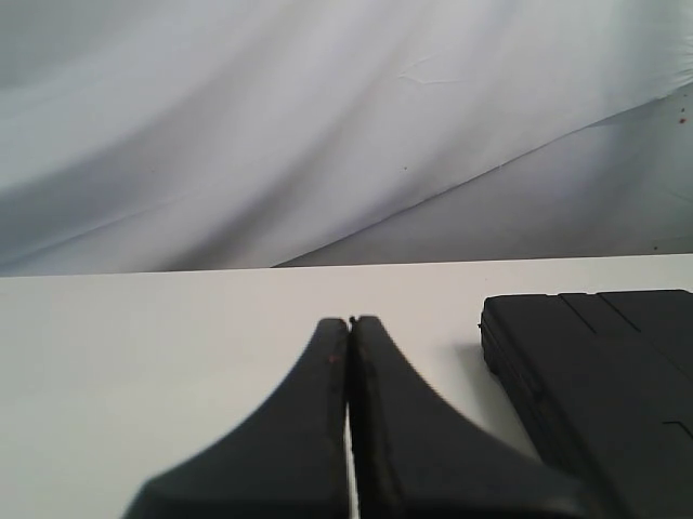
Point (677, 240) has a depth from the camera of 1.03 metres.
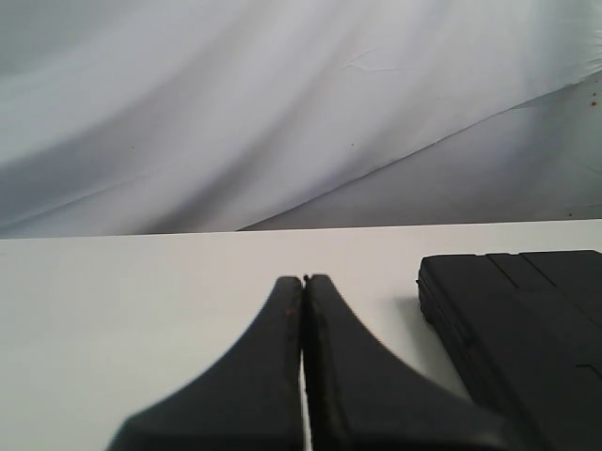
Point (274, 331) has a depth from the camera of 0.09 metres.
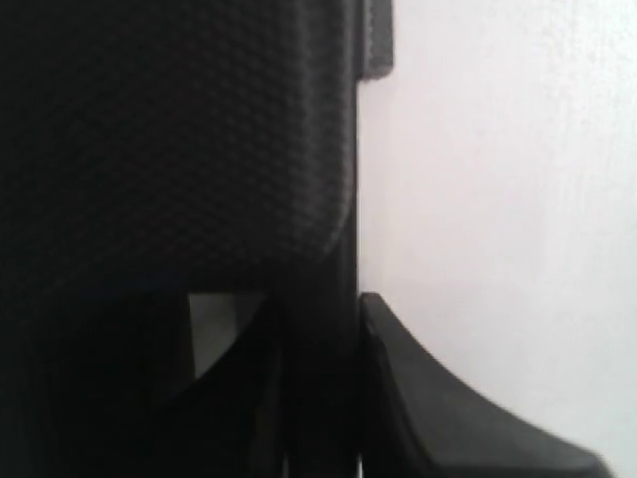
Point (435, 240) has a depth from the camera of 0.12 metres.
